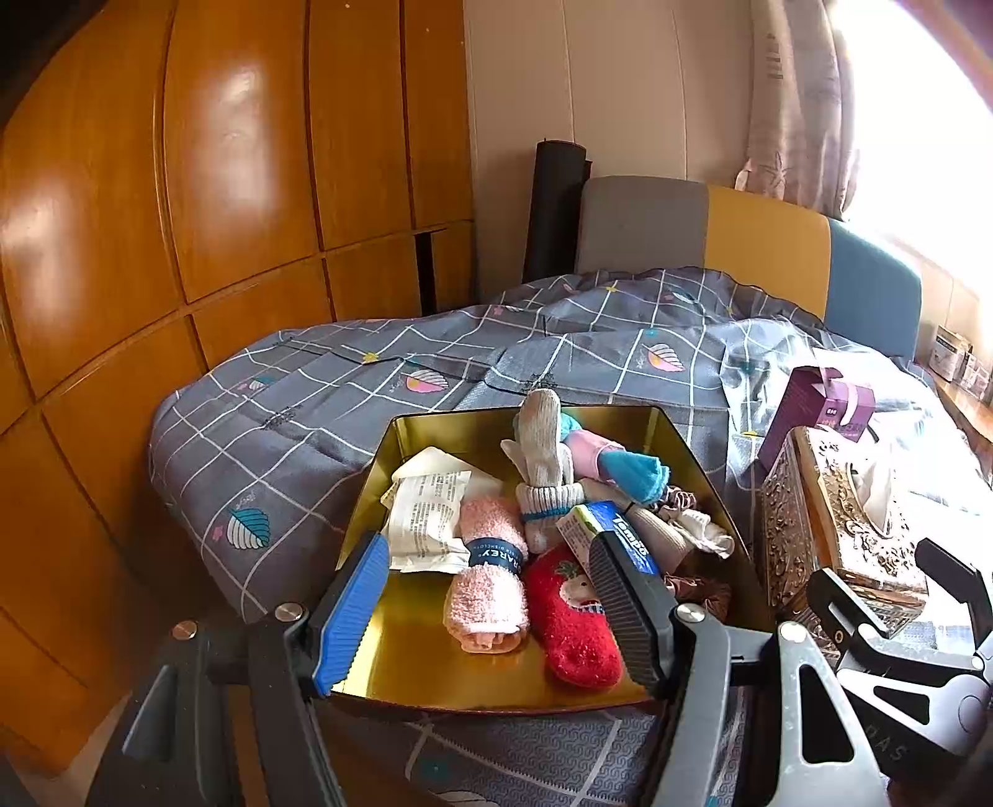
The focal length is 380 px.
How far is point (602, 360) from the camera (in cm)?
54.8
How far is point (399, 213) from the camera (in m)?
1.014
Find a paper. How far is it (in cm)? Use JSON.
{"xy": [422, 519], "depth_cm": 26.3}
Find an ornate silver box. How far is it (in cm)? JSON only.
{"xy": [794, 542], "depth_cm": 18.7}
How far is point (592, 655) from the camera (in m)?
0.183
